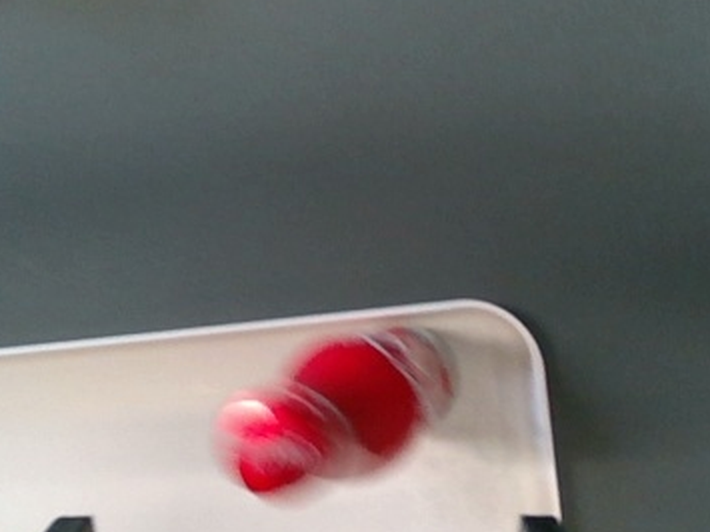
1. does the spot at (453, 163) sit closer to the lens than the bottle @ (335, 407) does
no
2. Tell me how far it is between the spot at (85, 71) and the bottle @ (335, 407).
about 264mm
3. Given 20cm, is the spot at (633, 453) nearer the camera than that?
no
